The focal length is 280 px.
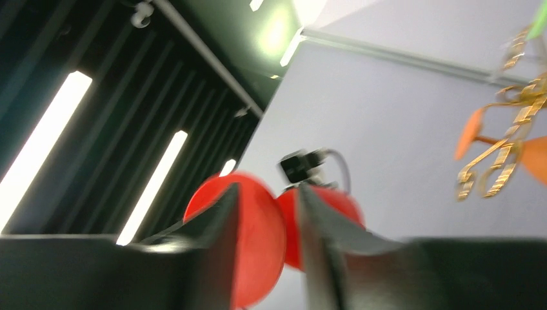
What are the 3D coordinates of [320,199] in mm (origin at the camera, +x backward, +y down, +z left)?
(-115, 18, -20)

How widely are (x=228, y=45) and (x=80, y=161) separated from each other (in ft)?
3.866

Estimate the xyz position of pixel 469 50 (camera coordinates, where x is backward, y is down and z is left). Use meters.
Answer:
(-0.776, -0.295, -0.556)

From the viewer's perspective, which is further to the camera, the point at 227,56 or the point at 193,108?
the point at 193,108

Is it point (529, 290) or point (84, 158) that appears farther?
point (84, 158)

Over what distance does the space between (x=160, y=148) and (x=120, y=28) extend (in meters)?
0.890

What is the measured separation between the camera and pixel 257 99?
273.0cm

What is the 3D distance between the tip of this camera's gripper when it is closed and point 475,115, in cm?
35.7

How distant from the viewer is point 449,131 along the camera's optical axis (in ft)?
2.735

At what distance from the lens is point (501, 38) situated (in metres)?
0.696

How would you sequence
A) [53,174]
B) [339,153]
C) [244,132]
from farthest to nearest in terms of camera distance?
[244,132] > [53,174] > [339,153]

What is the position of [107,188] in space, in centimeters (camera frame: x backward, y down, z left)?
(-191.0, 22.7, 113.5)

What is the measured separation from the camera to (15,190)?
1.447 metres

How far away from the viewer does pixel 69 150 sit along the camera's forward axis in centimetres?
159.8

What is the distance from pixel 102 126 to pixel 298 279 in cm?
153.8

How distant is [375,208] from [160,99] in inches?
66.21

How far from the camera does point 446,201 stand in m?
0.791

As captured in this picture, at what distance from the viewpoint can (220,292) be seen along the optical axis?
90mm

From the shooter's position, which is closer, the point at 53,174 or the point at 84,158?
the point at 53,174

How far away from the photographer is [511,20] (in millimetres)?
640

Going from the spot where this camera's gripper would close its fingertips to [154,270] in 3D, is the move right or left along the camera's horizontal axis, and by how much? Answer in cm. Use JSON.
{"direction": "left", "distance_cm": 1.8}

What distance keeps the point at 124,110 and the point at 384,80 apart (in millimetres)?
1586

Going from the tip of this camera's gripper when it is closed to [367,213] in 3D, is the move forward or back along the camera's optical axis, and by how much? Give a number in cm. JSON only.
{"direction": "forward", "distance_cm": 70.1}

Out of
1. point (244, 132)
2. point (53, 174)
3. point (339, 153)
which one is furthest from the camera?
point (244, 132)

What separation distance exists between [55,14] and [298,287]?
5.132 ft

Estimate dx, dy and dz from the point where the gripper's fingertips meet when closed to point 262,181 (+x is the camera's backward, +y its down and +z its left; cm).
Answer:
(-83.6, 7.2, 3.1)

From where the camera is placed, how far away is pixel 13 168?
140.6 centimetres
